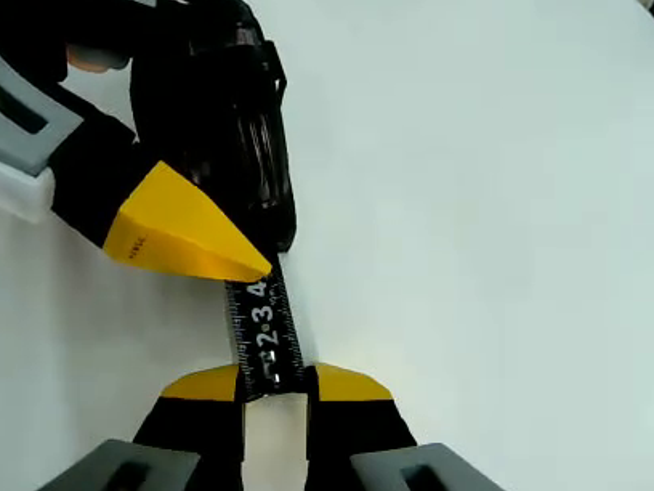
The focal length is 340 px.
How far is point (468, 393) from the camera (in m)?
0.113
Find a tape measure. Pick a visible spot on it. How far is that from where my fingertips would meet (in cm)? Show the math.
Where the fingertips would meet: at (287, 352), depth ≈ 12.5 cm
Tape measure: at (268, 350), depth ≈ 10.6 cm
Forward = object depth - fingertip depth = 10.6 - 12.5 = -1.9 cm
Right of the fingertips ≈ -0.7 cm
Down from the fingertips ≈ -1.0 cm
Total distance = sqrt(forward^2 + right^2 + down^2) = sqrt((-1.9)^2 + (-0.7)^2 + (-1.0)^2) = 2.3 cm
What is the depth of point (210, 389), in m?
0.083
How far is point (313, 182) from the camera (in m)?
0.160
